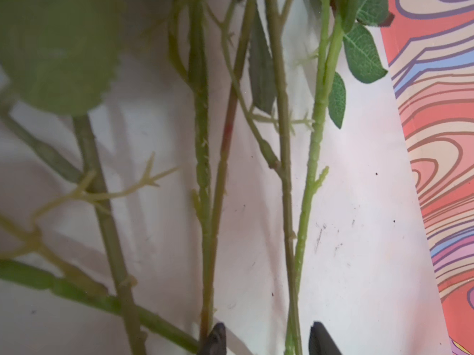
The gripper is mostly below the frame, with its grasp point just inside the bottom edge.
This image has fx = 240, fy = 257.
To center the thin flower stem located at column 85, row 146 on the tool axis, the gripper moves 59 mm to the left and 68 mm up.
The gripper's remaining advance to be level with the thin flower stem located at column 85, row 146 is 14 mm.
